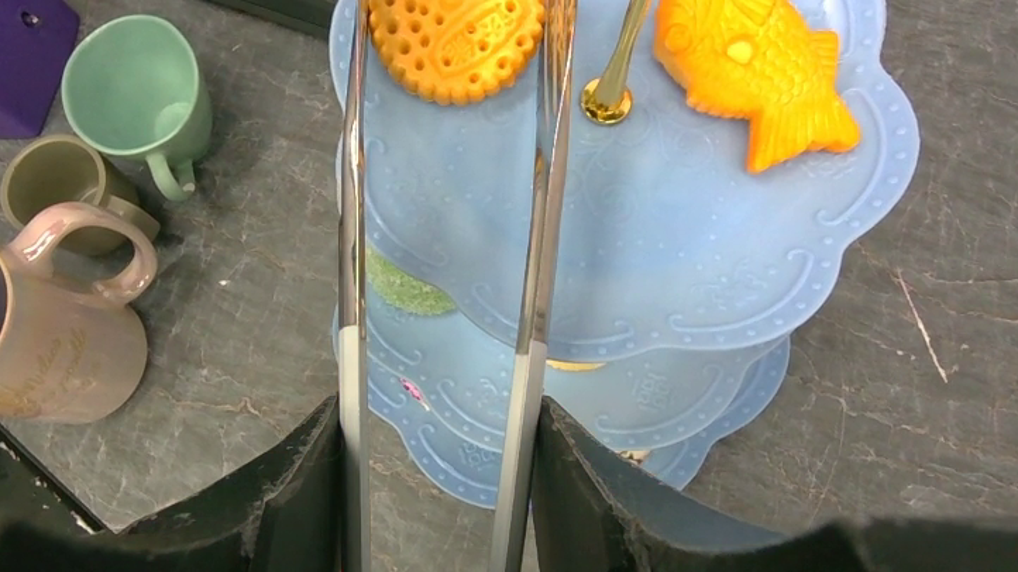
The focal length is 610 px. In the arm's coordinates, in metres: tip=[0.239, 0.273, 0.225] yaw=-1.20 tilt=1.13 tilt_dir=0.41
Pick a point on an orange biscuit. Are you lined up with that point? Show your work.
Orange biscuit: pixel (457, 45)
Going straight down, the gripper lands at: (467, 439)
Offset right in the picture ≈ 0.006 m
Offset up in the picture ≈ 0.098 m
Picture right, in the arm's axes = (cos(yaw), sin(yaw)) = (cos(-1.20), sin(-1.20)) = (0.362, -0.932)
Picture up, in the arm's axes = (-sin(yaw), cos(yaw)) = (0.932, 0.362)
Move = offset right × picture right + offset up × picture up = 0.006 × (0.362, -0.932) + 0.098 × (0.932, 0.362) = (0.094, 0.030) m
Target = tip + move = (0.239, 0.273) + (0.094, 0.030) = (0.333, 0.303) m
Distance to move = √(0.094² + 0.030²) = 0.099 m
Lined up (within 0.02 m)? 0.099 ≥ 0.02, so no
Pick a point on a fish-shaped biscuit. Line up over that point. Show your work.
Fish-shaped biscuit: pixel (752, 64)
Going straight down, the gripper lands at: (467, 439)
Offset right in the picture ≈ 0.083 m
Offset up in the picture ≈ 0.089 m
Picture right, in the arm's axes = (cos(yaw), sin(yaw)) = (cos(-1.20), sin(-1.20)) = (0.362, -0.932)
Picture up, in the arm's axes = (-sin(yaw), cos(yaw)) = (0.932, 0.362)
Move = offset right × picture right + offset up × picture up = 0.083 × (0.362, -0.932) + 0.089 × (0.932, 0.362) = (0.113, -0.045) m
Target = tip + move = (0.239, 0.273) + (0.113, -0.045) = (0.352, 0.228) m
Distance to move = √(0.113² + (-0.045)²) = 0.122 m
Lined up before moving (within 0.02 m)? 0.122 ≥ 0.02, so no
